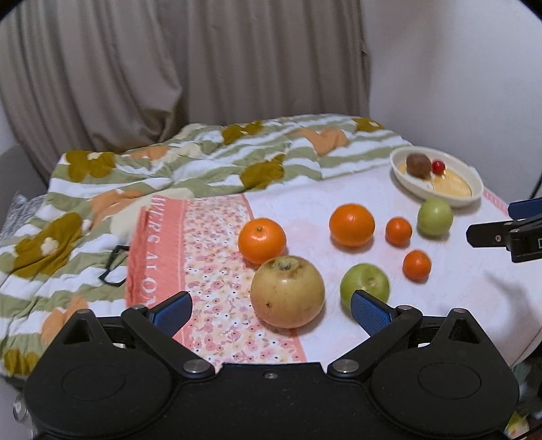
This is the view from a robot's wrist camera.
The breadth of the big yellow fruit near <287, 287> is about three inches.
From the small red tomato near <437, 167> to the big yellow fruit near <287, 287> it is seventeen inches.
From where the picture was taken, the small red tomato is about sixteen inches away.
